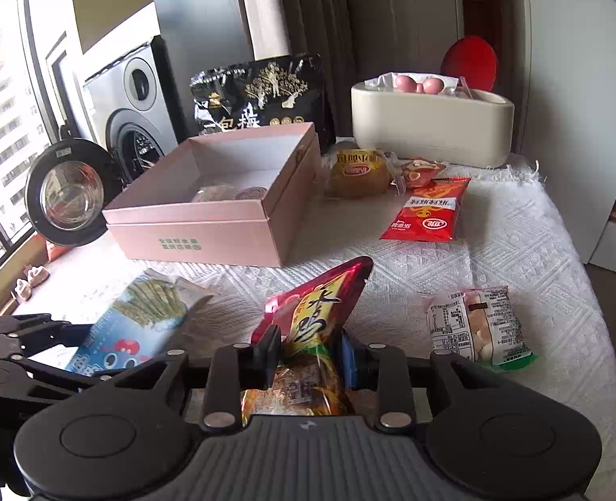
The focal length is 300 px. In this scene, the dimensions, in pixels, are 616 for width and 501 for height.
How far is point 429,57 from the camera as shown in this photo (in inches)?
24.02

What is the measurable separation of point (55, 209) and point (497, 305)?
146.7 centimetres

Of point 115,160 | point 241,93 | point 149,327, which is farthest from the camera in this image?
point 115,160

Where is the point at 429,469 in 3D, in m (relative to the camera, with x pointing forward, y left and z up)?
(0.040, -0.022, -0.039)

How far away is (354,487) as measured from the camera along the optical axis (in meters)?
0.04

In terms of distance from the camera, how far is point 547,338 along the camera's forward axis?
0.16m

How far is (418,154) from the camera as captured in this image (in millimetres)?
381

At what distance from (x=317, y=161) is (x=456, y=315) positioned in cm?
26.1

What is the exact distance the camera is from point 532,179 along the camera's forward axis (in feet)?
1.04

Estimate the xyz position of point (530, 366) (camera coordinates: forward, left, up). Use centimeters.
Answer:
(15.0, -15.2, -7.7)

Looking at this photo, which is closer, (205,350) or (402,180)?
(205,350)

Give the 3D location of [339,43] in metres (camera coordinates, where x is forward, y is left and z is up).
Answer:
(0.585, -0.074, 0.492)

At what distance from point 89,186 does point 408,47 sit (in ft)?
4.25

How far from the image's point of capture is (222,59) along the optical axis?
571 millimetres

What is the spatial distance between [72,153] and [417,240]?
131.7 centimetres

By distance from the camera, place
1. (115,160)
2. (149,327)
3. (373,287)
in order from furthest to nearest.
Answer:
(115,160), (373,287), (149,327)

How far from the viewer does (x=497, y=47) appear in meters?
0.74

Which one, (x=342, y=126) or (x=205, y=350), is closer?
(x=205, y=350)

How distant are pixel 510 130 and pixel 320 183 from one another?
0.28 m

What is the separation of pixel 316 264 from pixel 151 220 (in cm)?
16.0

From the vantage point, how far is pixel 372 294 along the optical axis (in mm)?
223

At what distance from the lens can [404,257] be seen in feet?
0.81

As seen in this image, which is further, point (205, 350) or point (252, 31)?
point (252, 31)
